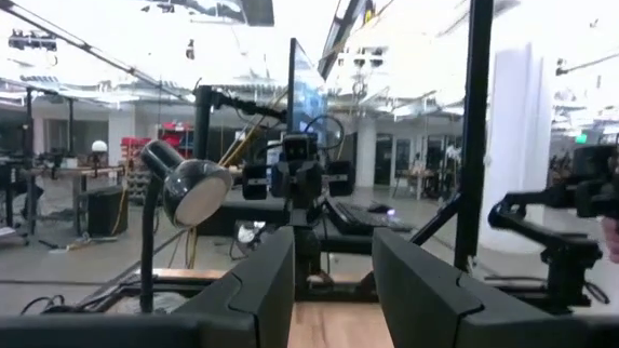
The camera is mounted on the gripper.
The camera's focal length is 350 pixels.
Compute the depth of the point at (417, 279) in camera coordinates.

about 7 cm

ok so the point at (209, 47) and the point at (88, 271), which one is further away from the camera in this shot

the point at (209, 47)

Find the distance between the point at (209, 47) and the point at (318, 284).

about 402 cm

depth from camera for the point at (165, 25)

about 396 cm

